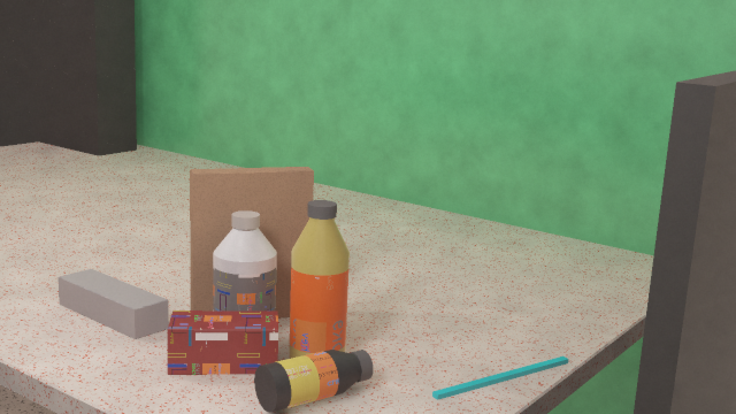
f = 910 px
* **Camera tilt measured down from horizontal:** 14 degrees
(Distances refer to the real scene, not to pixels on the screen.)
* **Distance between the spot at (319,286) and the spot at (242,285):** 3.7 inches
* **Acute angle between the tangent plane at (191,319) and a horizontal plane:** 0 degrees
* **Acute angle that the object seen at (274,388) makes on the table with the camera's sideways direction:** 35 degrees
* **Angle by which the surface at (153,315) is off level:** 90 degrees
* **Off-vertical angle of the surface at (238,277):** 0 degrees
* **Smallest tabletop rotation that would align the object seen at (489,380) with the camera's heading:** 55 degrees
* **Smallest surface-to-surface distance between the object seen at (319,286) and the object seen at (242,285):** 1.2 inches
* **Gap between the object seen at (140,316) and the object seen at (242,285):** 2.1 inches
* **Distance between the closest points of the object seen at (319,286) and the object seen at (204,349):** 0.5 inches
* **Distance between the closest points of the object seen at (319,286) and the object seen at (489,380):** 4.6 inches
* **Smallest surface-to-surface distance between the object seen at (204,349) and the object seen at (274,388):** 1.6 inches
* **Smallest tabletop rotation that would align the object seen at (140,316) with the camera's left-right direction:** 40 degrees
